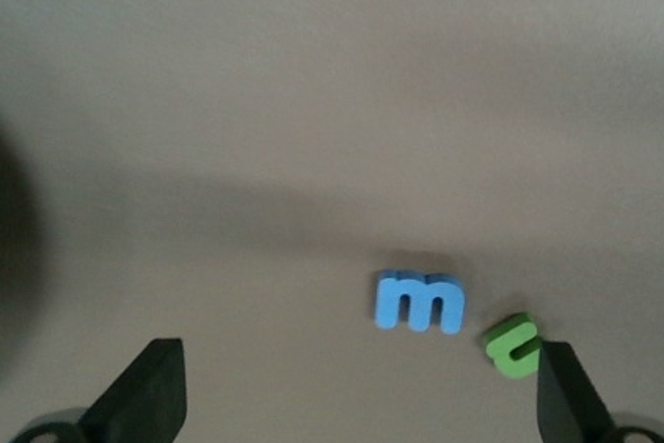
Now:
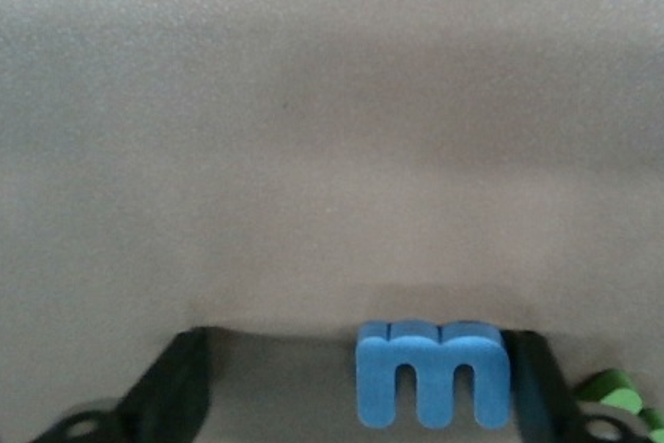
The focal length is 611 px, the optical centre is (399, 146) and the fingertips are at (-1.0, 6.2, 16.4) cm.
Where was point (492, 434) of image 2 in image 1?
[448, 337]
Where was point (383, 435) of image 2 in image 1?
[386, 332]
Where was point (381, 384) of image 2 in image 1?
[391, 304]
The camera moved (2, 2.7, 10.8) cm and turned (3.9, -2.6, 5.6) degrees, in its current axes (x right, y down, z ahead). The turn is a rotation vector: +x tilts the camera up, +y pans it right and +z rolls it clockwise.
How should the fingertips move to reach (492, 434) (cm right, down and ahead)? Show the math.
Match in image 1: (448, 337)
Lens distortion: small
With the camera's turn undone = (448, 337) rotated by (-3.9, 2.6, -5.6) degrees = (499, 378)
Parallax in y = 378 - 434 = -56 px
Pixels from centre = 378 - 146 = 232 px
Depth = (focal length × move down - pixels from centre × move ahead) / parallax = (611 × 2.7 - 232 × 10.8) / (-56) = (1649.7 - 2505.6) / (-56) = -855.9 / (-56) = 15.3 cm
Right of the camera = (x - centre x) × depth / focal length = (492 - 399) × 15.3 / 611 = 2.3 cm
Down from the camera = (y - centre y) × depth / focal length = (434 - 146) × 15.3 / 611 = 7.2 cm
From the fingertips = (right, down, depth) - fingertips = (2.3, 7.2, 15.3) - (-1.0, 6.2, 16.4) = (3.3, 1.0, -1.1) cm
Would closing now pinch that exact spot? maybe
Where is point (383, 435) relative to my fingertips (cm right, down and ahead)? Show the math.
Match in image 1: (386, 332)
Lens distortion: small
With the camera's turn undone = (386, 332) rotated by (-3.9, 2.6, -5.6) degrees = (434, 378)
Parallax in y = 378 - 435 = -57 px
Pixels from centre = 378 - 146 = 232 px
Depth = (focal length × move down - pixels from centre × move ahead) / parallax = (611 × 2.7 - 232 × 10.8) / (-57) = (1649.7 - 2505.6) / (-57) = -855.9 / (-57) = 15.0 cm
Right of the camera = (x - centre x) × depth / focal length = (383 - 399) × 15.0 / 611 = -0.4 cm
Down from the camera = (y - centre y) × depth / focal length = (435 - 146) × 15.0 / 611 = 7.1 cm
From the fingertips = (right, down, depth) - fingertips = (-0.4, 7.1, 15.0) - (-1.0, 6.2, 16.4) = (0.6, 0.9, -1.4) cm
Would closing now pinch that exact spot? yes
